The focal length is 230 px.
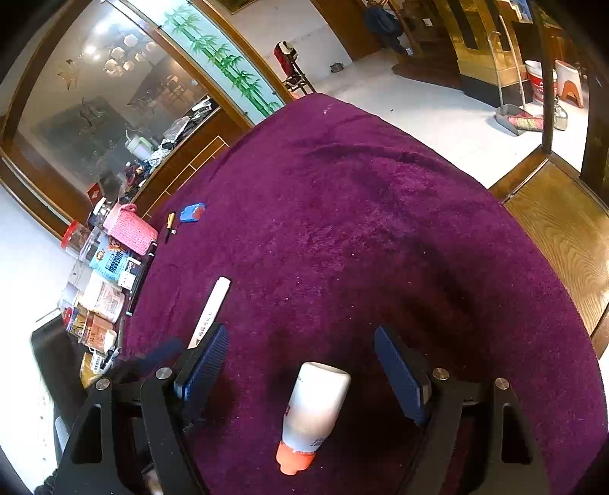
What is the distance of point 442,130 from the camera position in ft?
3.849

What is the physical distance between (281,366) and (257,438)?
2.23 inches

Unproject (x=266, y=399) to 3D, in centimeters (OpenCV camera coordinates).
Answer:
(-2.3, 9.4, 13.9)

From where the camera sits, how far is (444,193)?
13.3cm

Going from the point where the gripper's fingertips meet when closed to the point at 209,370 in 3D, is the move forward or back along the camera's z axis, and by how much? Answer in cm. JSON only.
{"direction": "back", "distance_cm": 4.3}

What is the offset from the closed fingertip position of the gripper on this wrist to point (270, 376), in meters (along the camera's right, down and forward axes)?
(-0.022, 0.043, 0.019)

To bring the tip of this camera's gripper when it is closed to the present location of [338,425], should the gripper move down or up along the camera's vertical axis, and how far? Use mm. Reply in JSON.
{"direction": "down", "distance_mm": 54}

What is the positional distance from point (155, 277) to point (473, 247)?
1.494 ft

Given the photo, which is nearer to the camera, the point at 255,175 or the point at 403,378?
the point at 403,378

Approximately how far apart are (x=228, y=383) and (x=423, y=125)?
182.9 centimetres

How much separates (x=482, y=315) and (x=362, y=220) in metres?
0.112

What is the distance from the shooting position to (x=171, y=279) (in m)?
0.323

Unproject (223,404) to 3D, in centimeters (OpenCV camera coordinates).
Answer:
(-6.2, 11.3, 15.5)

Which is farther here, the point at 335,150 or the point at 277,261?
the point at 335,150

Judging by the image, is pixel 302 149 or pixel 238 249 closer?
pixel 238 249

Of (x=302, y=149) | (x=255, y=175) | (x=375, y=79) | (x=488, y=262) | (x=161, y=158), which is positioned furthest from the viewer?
(x=375, y=79)

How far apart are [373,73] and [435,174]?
11.346 feet

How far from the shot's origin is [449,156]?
1055 millimetres

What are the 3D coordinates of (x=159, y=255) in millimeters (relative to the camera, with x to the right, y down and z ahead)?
(-293, -15, 423)

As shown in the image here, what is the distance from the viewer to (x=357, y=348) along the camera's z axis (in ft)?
0.415

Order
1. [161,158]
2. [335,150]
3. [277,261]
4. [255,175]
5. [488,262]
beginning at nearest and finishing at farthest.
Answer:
[488,262] → [277,261] → [335,150] → [255,175] → [161,158]

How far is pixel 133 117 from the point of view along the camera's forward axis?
2.806ft

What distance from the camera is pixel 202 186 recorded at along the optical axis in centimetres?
48.1

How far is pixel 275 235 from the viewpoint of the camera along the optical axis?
22.7 centimetres

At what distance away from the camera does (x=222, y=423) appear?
144 millimetres

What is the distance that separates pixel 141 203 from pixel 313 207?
49.09 inches

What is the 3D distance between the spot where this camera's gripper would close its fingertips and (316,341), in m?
0.022
